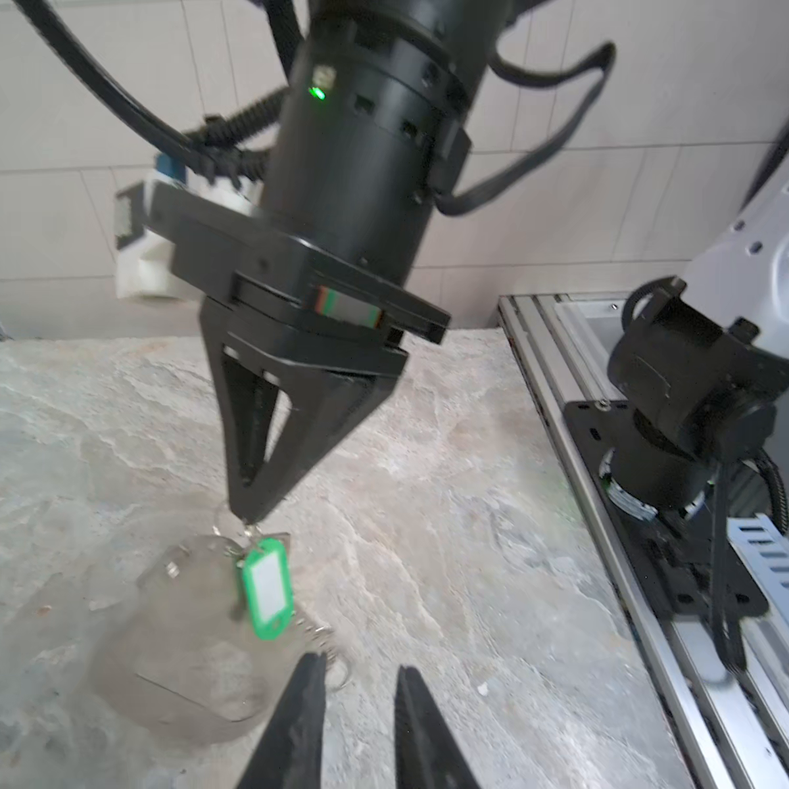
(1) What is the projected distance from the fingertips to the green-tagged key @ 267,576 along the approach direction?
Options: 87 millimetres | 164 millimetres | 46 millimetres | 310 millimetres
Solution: 87 millimetres
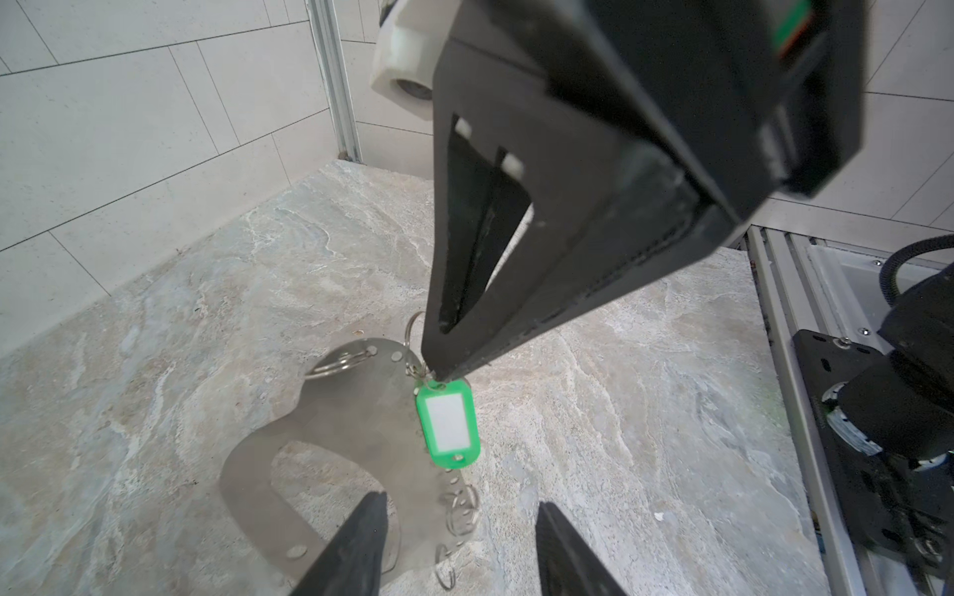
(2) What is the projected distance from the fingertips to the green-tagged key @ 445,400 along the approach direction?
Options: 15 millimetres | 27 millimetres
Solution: 27 millimetres
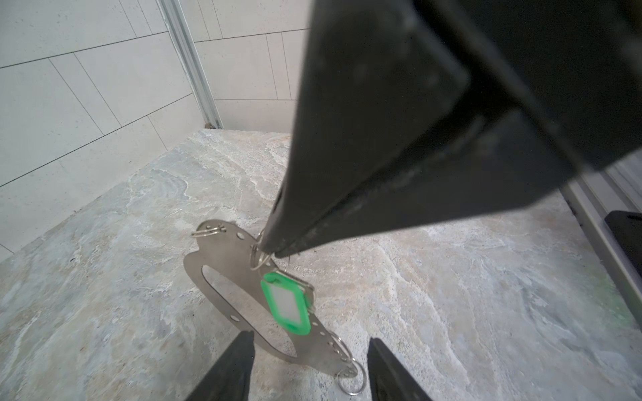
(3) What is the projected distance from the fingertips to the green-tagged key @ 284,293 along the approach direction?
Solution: 19 millimetres.
